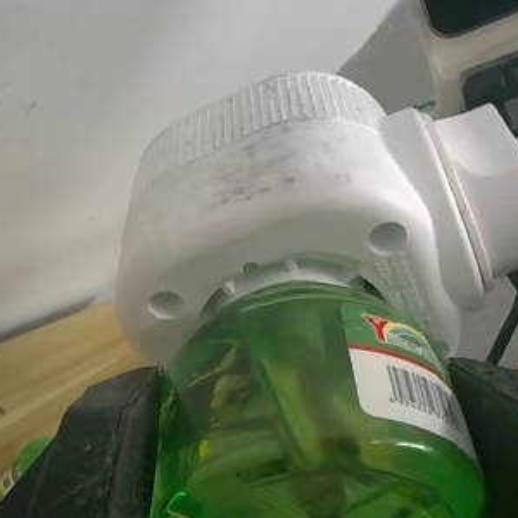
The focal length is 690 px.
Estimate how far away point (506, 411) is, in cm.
7.8
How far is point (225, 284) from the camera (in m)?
0.10
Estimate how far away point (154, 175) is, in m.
0.12
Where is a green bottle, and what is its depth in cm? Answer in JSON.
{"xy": [322, 486], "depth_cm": 7.4}
